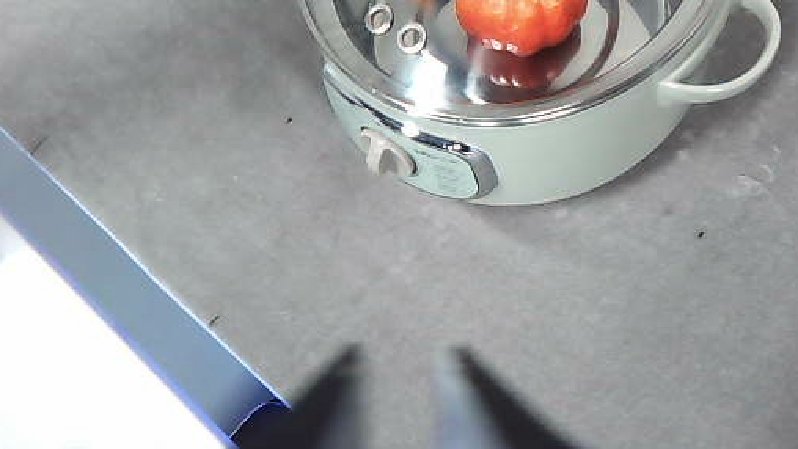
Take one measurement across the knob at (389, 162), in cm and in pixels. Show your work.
True size ≈ 3.7 cm
Edges: (360, 138), (408, 177)
Apparent size = sqrt((408 - 360)^2 + (177 - 138)^2) = 62 px
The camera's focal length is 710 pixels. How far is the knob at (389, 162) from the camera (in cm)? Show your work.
Distance = focal length * true size / apparent size = 710 * 3.7 / 62 = 42.4 cm
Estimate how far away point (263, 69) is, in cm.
55.5
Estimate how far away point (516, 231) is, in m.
0.473
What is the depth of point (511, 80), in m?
0.466
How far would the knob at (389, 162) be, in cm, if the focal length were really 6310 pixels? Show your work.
Distance = focal length * true size / apparent size = 6310 * 3.7 / 62 = 376.6 cm
